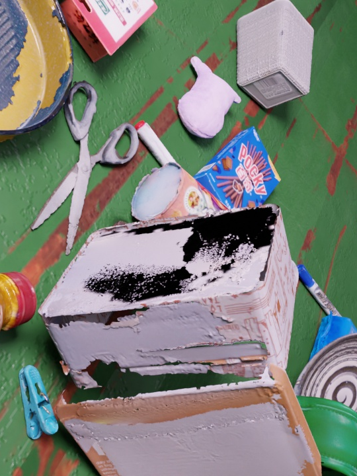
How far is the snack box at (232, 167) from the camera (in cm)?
77.0
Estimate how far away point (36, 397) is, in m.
0.45
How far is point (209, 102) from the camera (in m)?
0.72
